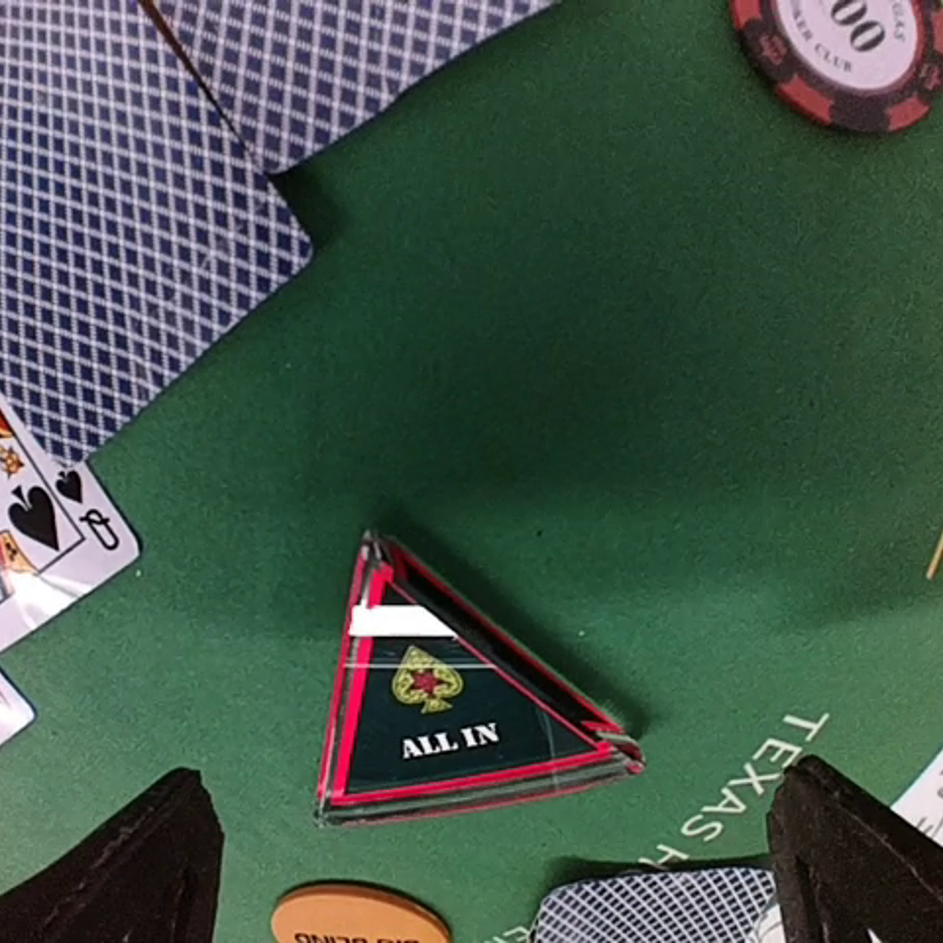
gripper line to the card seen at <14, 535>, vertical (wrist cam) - Up 29 mm
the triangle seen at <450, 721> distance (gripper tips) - 25 mm
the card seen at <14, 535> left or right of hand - Left
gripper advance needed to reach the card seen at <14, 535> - 31 mm
